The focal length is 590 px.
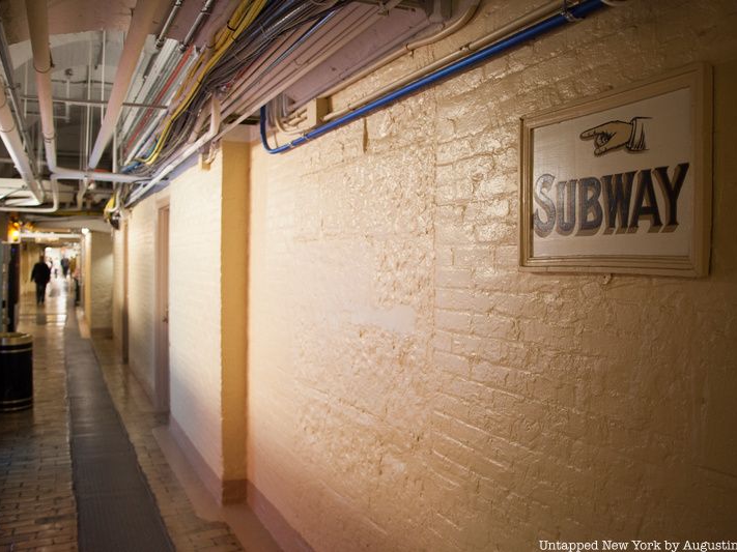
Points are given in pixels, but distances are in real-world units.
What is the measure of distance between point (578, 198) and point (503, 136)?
16.7 inches

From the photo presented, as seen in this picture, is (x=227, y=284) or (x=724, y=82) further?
(x=227, y=284)

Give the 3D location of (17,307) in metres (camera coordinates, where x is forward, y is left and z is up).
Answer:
(11.30, 6.69, -0.59)

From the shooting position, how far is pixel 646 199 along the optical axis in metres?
1.44

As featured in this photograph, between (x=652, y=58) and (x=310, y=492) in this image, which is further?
(x=310, y=492)

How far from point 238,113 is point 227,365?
192 centimetres

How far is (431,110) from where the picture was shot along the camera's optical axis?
7.69 ft

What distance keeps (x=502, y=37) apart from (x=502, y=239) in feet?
2.12

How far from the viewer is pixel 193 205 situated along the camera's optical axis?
18.1 feet

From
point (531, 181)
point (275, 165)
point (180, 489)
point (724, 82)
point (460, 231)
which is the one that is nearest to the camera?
point (724, 82)

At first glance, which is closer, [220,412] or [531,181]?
[531,181]

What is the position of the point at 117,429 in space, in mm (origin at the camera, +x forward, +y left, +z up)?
(6553, 2774, -1697)

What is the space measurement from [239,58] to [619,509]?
2.57 metres

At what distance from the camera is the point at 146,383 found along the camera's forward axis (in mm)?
8284

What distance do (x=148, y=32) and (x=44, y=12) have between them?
1.33 ft

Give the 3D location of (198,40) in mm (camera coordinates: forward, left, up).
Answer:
(3380, 972, 1345)

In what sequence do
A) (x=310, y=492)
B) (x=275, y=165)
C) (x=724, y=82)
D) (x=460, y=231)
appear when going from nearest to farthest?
1. (x=724, y=82)
2. (x=460, y=231)
3. (x=310, y=492)
4. (x=275, y=165)

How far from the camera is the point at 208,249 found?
491 cm

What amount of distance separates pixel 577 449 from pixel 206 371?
3886 mm

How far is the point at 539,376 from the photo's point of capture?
1.78 meters

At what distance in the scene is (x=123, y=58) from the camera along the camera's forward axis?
9.63 feet

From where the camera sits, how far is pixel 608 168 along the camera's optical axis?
1.54 metres

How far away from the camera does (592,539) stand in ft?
5.24
